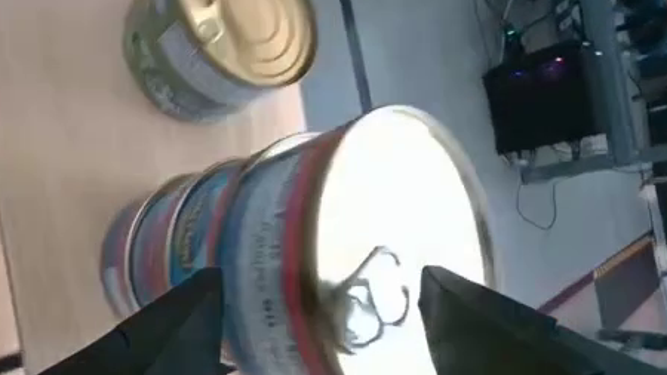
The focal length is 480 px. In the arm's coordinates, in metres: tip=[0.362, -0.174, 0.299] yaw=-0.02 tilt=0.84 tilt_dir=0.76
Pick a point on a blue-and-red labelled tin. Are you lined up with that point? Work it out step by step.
Blue-and-red labelled tin: at (150, 239)
Going straight down, the gripper lands at: (330, 284)
Offset right in the picture ≈ 0.000 m
Offset up in the picture ≈ 0.019 m
Picture right, in the arm's axes = (cos(yaw), sin(yaw)) = (cos(-0.02), sin(-0.02)) = (1.000, -0.020)
Picture up, in the arm's axes = (-sin(yaw), cos(yaw)) = (0.020, 1.000)
Move = offset right · picture right + offset up · picture up = 0.000 · (1.000, -0.020) + 0.019 · (0.020, 1.000) = (0.000, 0.019) m
Target = tip + move = (0.362, -0.174) + (0.000, 0.019) = (0.362, -0.155) m
Length of the move = √(0.000² + 0.019²) = 0.019 m
Lined up (within 0.02 m)? 0.019 < 0.02, so yes
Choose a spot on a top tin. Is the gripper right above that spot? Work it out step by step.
Top tin: at (242, 0)
Going straight down, the gripper lands at: (330, 284)
Offset right in the picture ≈ 0.039 m (measured parallel to the ground, though from here the point appears left of the landing spot)
Offset up in the picture ≈ 0.139 m
Picture right, in the arm's axes = (cos(yaw), sin(yaw)) = (cos(-0.02), sin(-0.02)) = (1.000, -0.020)
Picture up, in the arm's axes = (-sin(yaw), cos(yaw)) = (0.020, 1.000)
Move = offset right · picture right + offset up · picture up = 0.039 · (1.000, -0.020) + 0.139 · (0.020, 1.000) = (0.042, 0.138) m
Target = tip + move = (0.362, -0.174) + (0.042, 0.138) = (0.404, -0.036) m
Length of the move = √(0.042² + 0.138²) = 0.144 m
Lined up (within 0.02 m)? 0.144 ≥ 0.02, so no
